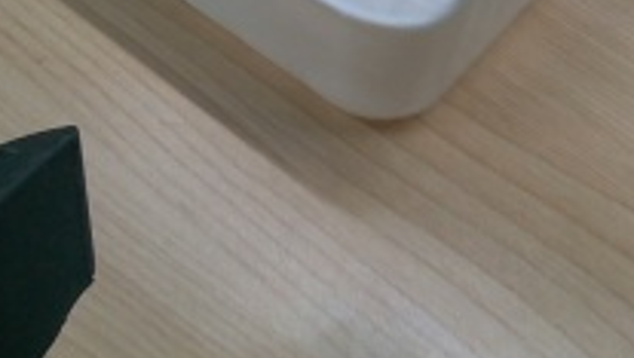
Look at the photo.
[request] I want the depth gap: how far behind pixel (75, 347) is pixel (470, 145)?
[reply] 3.2 cm
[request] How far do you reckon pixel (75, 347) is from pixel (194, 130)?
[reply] 6.5 cm
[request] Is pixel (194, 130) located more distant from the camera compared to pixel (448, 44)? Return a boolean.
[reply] true
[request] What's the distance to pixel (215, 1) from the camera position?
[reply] 18.6 cm
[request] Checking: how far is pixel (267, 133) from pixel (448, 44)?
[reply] 6.0 cm
